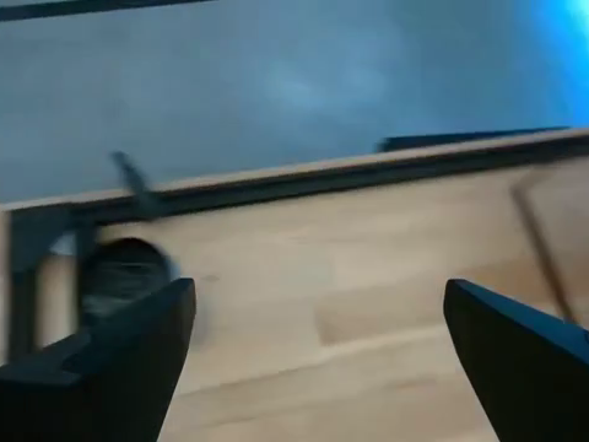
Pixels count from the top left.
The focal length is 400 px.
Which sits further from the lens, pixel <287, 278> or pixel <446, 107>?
pixel <446, 107>
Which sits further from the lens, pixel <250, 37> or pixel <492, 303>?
pixel <250, 37>
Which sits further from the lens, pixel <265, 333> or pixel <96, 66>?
pixel <96, 66>
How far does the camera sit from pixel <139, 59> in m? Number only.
1.43
